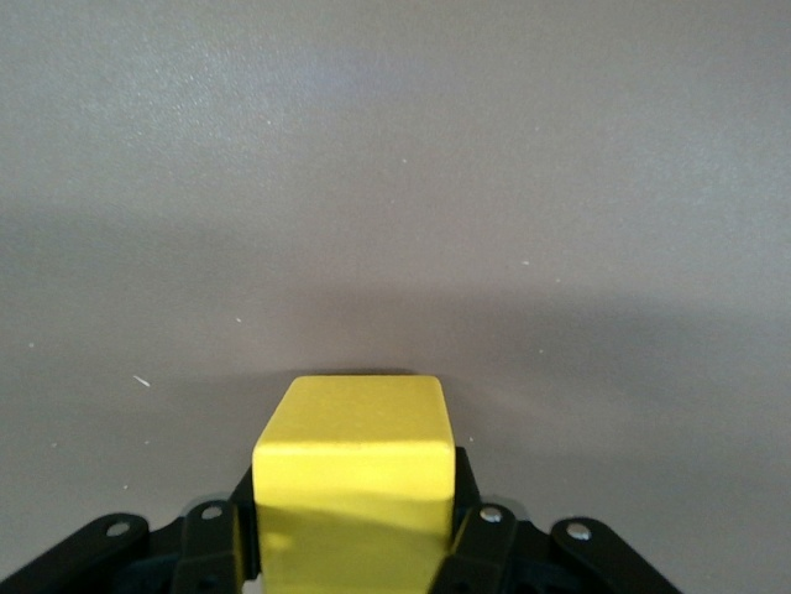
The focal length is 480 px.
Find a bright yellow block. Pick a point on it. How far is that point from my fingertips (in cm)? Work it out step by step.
Where the fingertips would meet: pixel (367, 473), depth ≈ 16.4 cm
Bright yellow block: pixel (355, 454), depth ≈ 11.6 cm
Ahead = object depth − fingertip depth = 11.6 − 16.4 = -4.8 cm
Right of the fingertips ≈ 0.0 cm
Down from the fingertips ≈ -2.2 cm
Straight-line distance = √(ahead² + right² + down²) = √((-4.8)² + 0.0² + (-2.2)²) = 5.3 cm
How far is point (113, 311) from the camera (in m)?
0.166
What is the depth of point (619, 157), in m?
0.158
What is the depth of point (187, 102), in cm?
15.3
